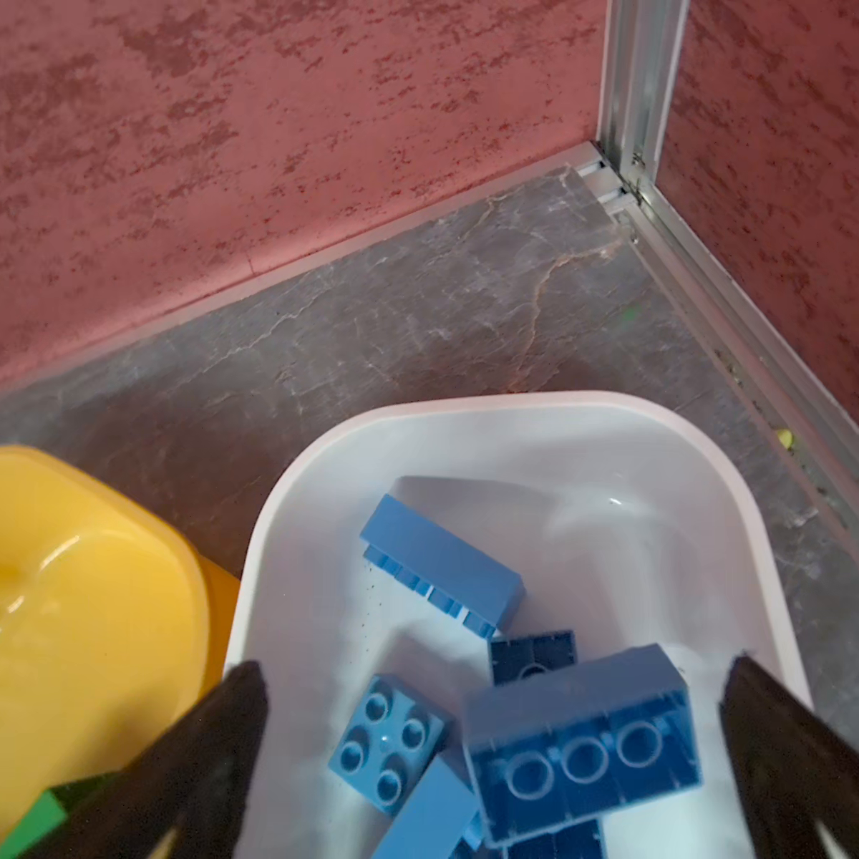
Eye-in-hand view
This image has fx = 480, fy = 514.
Decreasing the gripper's distance from the blurred blue brick at [583, 736] requires a lateral move to the right.
The white container at [479, 405] is offset from the blurred blue brick at [583, 736], in the camera's directions, by 2.7 centimetres to the left, 8.0 centimetres up and 5.1 centimetres forward.
